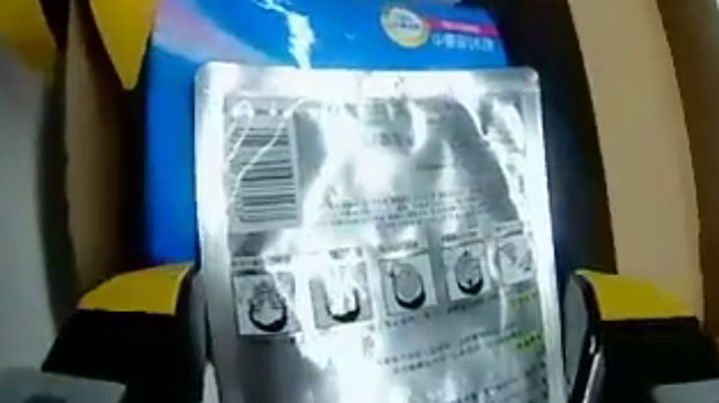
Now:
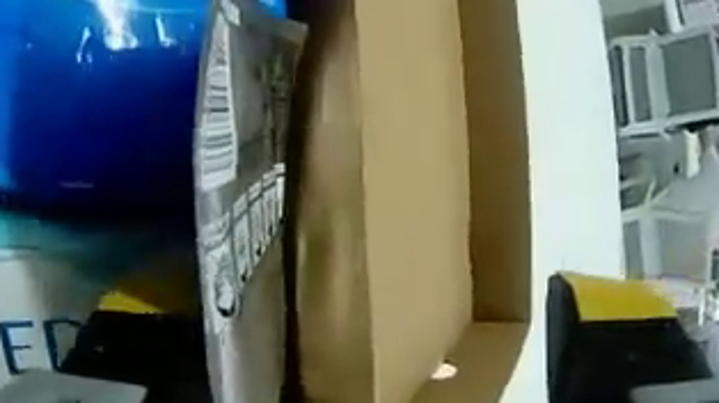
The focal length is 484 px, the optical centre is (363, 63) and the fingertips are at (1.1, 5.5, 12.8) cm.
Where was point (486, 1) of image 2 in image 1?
out of view
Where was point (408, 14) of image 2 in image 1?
[618, 32]
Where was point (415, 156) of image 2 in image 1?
[647, 177]
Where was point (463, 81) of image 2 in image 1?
[676, 82]
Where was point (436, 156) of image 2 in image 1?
[664, 172]
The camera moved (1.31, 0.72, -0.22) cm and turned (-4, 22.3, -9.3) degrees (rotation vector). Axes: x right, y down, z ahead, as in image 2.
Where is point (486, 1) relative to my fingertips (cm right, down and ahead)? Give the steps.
In image 1: out of view, so can't triangulate
Depth by eye ≈ 31.4 cm
Right of the camera ≈ 8.2 cm
Down from the camera ≈ -4.1 cm
From the fingertips = (right, down, depth) - fingertips = (8.2, -4.1, 31.4) - (1.1, 5.5, 12.8) = (7.1, -9.6, 18.6) cm
Between the fingers? no
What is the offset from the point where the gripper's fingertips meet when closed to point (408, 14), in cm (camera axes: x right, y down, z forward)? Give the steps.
In image 1: (618, 32)
Lens distortion: too large to triangulate
Depth by eye ≈ 22.9 cm
Right of the camera = (x - centre x) * depth / focal length = (408 - 363) * 22.9 / 484 = 2.1 cm
Down from the camera = (y - centre y) * depth / focal length = (14 - 63) * 22.9 / 484 = -2.3 cm
From the fingertips = (right, down, depth) - fingertips = (2.1, -2.3, 22.9) - (1.1, 5.5, 12.8) = (1.0, -7.8, 10.1) cm
Between the fingers? no
